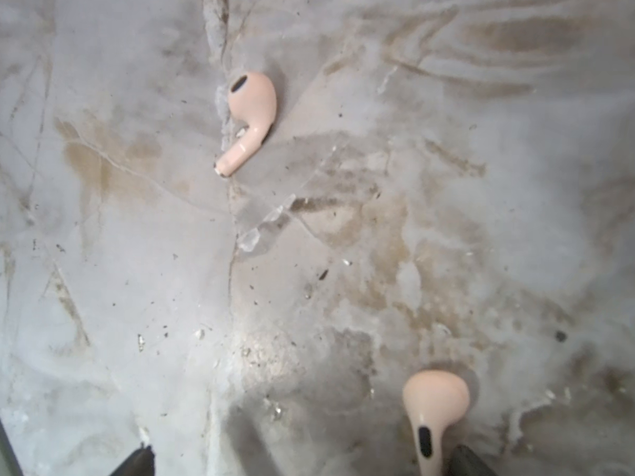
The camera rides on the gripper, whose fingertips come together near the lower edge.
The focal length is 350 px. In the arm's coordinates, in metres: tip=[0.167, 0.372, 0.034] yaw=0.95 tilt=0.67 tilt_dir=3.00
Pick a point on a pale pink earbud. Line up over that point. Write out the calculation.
Pale pink earbud: pixel (251, 92)
Going straight down, the gripper lands at: (316, 444)
Gap right in the picture ≈ -0.013 m
Gap up in the picture ≈ 0.101 m
Picture right, in the arm's axes = (cos(yaw), sin(yaw)) = (cos(0.95), sin(0.95)) = (0.582, 0.813)
Picture up, in the arm's axes = (-sin(yaw), cos(yaw)) = (-0.813, 0.582)
Move = gap right × picture right + gap up × picture up = -0.013 × (0.582, 0.813) + 0.101 × (-0.813, 0.582) = (-0.090, 0.048) m
Goal = tip + move = (0.167, 0.372) + (-0.090, 0.048) = (0.077, 0.420) m
Length of the move = √((-0.090)² + 0.048²) = 0.102 m
Lined up already (within 0.02 m)? 0.102 ≥ 0.02, so no
